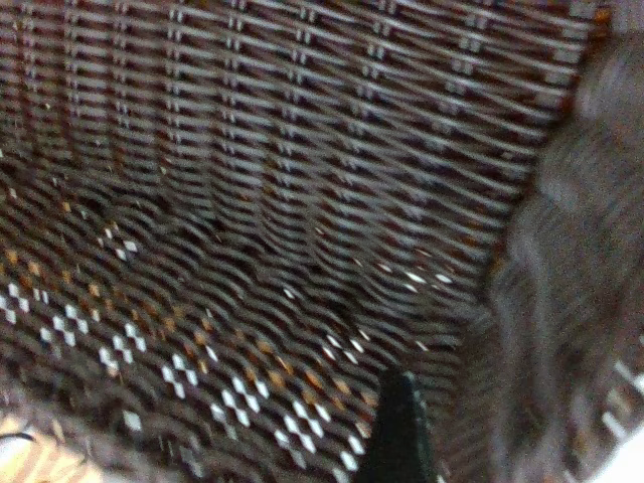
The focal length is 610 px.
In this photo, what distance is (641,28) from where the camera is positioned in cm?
21.2
